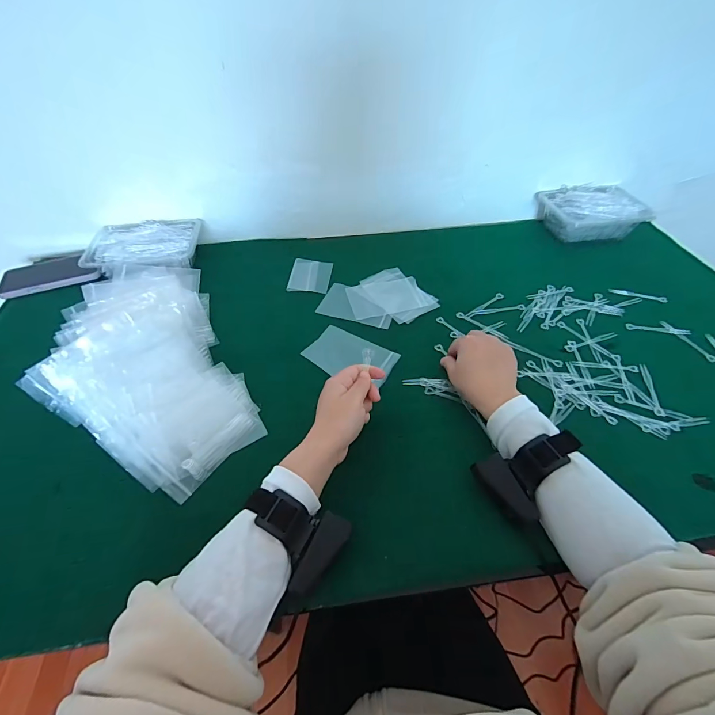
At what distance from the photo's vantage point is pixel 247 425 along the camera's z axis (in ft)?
1.447

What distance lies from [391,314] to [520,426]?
26.1cm

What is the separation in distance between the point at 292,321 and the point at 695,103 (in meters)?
1.012

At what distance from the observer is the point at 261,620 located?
293mm

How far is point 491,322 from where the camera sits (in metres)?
0.559

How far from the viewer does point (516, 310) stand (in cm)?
57.2

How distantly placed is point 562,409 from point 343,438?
28.4 centimetres

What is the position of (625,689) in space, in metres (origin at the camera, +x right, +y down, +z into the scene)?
(0.183, 0.226, 0.246)

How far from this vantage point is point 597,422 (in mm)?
446

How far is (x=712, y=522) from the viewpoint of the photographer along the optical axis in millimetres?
367

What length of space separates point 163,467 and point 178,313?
8.02 inches

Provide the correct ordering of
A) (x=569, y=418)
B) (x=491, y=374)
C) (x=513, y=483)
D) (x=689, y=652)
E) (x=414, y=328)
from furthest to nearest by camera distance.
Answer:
(x=414, y=328) > (x=569, y=418) > (x=491, y=374) > (x=513, y=483) > (x=689, y=652)

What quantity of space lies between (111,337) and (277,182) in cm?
54.1

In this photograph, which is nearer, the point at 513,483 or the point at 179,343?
the point at 513,483

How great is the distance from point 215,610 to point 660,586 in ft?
1.069

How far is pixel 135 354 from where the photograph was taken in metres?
0.427

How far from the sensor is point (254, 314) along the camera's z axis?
0.549 m

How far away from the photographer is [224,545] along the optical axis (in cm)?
30.2

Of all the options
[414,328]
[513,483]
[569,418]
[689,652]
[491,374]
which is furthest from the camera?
[414,328]

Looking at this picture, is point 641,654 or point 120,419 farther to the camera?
point 120,419

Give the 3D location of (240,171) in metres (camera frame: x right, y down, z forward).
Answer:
(-0.266, -0.423, 0.821)

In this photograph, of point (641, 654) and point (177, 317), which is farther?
point (177, 317)

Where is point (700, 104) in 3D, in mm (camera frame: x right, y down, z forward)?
(756, -557, 795)
